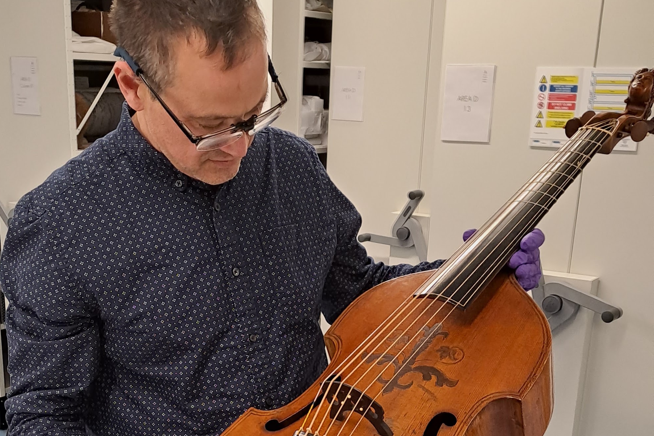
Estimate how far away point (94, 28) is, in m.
3.04
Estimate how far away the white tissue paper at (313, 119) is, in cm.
353.1
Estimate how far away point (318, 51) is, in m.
3.44
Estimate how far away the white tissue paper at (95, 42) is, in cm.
297.1
